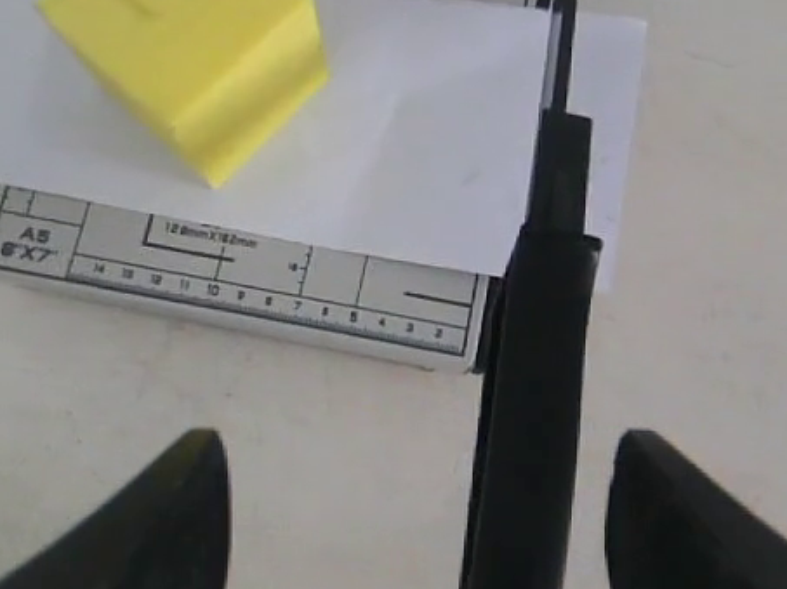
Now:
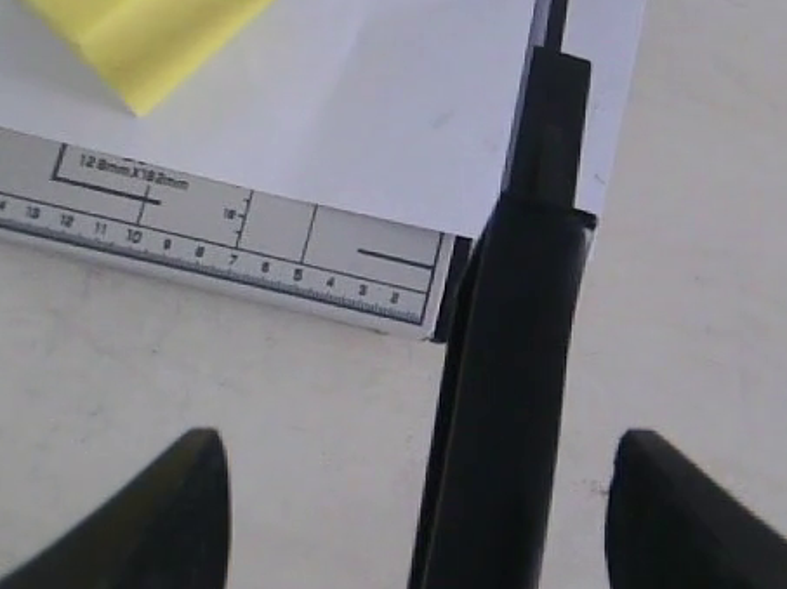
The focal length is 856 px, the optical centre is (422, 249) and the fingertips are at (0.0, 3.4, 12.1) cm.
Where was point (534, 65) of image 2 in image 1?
[544, 124]
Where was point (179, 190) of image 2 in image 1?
[250, 248]
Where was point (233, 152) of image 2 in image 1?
[294, 214]
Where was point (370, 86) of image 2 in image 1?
[407, 152]
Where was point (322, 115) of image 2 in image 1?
[367, 179]
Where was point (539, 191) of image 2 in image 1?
[552, 223]
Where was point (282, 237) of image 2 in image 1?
[338, 284]
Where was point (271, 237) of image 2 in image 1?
[329, 285]
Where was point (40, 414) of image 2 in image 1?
[132, 453]
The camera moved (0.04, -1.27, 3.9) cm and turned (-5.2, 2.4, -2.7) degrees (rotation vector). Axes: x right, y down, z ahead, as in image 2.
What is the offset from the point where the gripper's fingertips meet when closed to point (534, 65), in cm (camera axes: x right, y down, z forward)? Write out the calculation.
In image 1: (544, 124)
Lens distortion: small
Corrected for the turn = (544, 124) rotated by (5.2, -2.4, 2.7) degrees = (517, 49)
Parallax in x = 517 - 534 = -17 px
Pixels from centre = 517 - 422 = 95 px
Depth = (focal length * move right - pixels from centre * move ahead) / parallax = (856 * 0.04 - 95 * 3.9) / (-17) = (34.24 - 370.5) / (-17) = -336.26 / (-17) = 19.8 cm
Right of the camera = (x - centre x) * depth / focal length = (534 - 422) * 19.8 / 856 = 2.6 cm
Down from the camera = (y - centre y) * depth / focal length = (65 - 249) * 19.8 / 856 = -4.3 cm
From the fingertips = (right, down, depth) - fingertips = (2.6, -4.3, 19.8) - (0.0, 3.4, 12.1) = (2.6, -7.7, 7.7) cm
Would the fingertips close on that exact spot? no
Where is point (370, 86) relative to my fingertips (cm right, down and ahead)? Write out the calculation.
In image 1: (407, 152)
Lens distortion: small
Corrected for the turn = (407, 152) rotated by (5.2, -2.4, 2.7) degrees = (377, 71)
Parallax in y = 71 - 86 = -15 px
Pixels from centre = 71 - 249 = -178 px
Depth = (focal length * move down - pixels from centre * move ahead) / parallax = (856 * (-1.27) - (-178) * 3.9) / (-15) = (-1087.12 - (-694.2)) / (-15) = -392.92 / (-15) = 26.2 cm
Right of the camera = (x - centre x) * depth / focal length = (370 - 422) * 26.2 / 856 = -1.6 cm
Down from the camera = (y - centre y) * depth / focal length = (86 - 249) * 26.2 / 856 = -5.0 cm
From the fingertips = (right, down, depth) - fingertips = (-1.6, -5.0, 26.2) - (0.0, 3.4, 12.1) = (-1.6, -8.4, 14.1) cm
Would the fingertips close on that exact spot? no
